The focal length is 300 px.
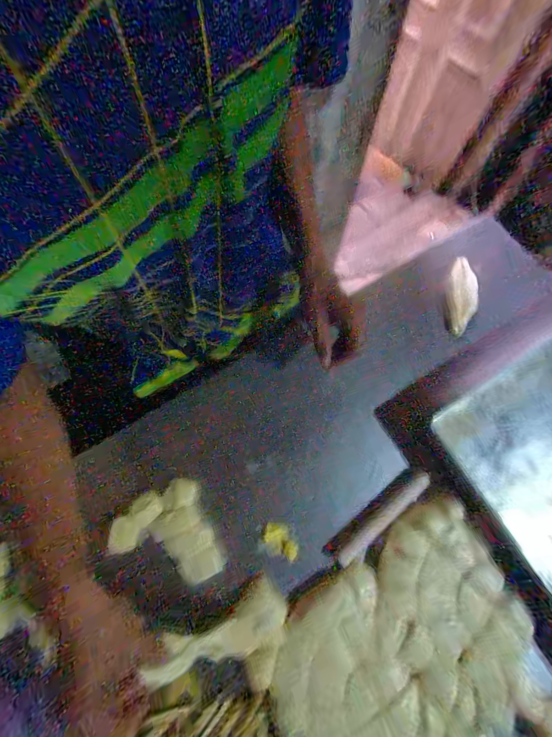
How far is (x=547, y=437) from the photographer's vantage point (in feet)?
1.50

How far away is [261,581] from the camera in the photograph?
1.344 ft

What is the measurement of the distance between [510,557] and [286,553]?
11.46 inches

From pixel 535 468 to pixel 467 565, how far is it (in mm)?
180

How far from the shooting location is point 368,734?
0.35 meters

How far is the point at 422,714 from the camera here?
0.36m

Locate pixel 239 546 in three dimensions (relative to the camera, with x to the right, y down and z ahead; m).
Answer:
(-0.052, 0.252, 0.428)

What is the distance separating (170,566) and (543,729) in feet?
1.62

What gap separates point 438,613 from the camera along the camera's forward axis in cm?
38.8

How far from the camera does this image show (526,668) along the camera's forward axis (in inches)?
14.72

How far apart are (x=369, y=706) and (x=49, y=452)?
18.97 inches

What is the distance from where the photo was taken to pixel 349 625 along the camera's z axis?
381 millimetres

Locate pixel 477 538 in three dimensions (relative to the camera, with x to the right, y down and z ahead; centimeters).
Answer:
(27.2, 22.8, 40.6)

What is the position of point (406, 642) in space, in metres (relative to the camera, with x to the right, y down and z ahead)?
(0.165, 0.344, 0.380)

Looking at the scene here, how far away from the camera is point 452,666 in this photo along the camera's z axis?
0.38 m

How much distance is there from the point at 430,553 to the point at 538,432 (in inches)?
9.86

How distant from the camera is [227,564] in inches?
16.30

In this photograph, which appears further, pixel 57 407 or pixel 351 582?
pixel 351 582

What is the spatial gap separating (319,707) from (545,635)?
0.29 m
